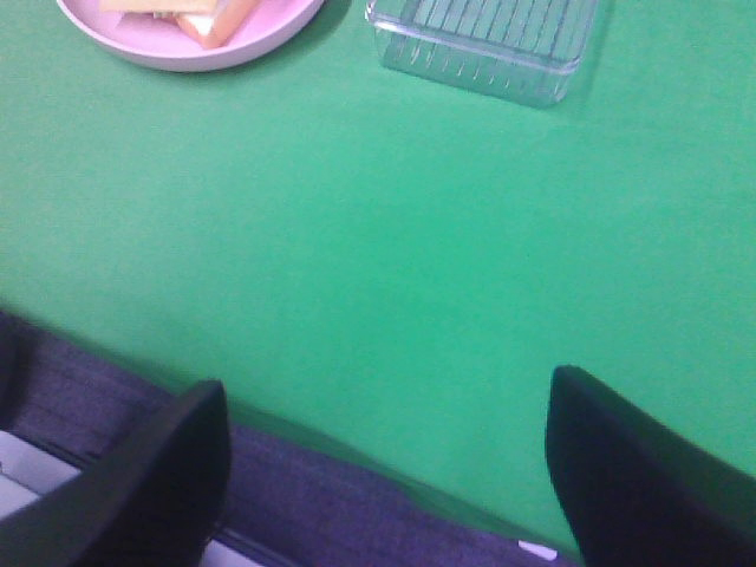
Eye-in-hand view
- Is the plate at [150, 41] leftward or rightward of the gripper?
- left
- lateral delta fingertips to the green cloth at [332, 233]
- left: 0.9 inches
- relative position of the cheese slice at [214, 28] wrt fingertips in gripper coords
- left: 4.1 inches / up: 3.0 inches / forward: 13.0 inches
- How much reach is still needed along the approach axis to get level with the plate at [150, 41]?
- 13.4 inches
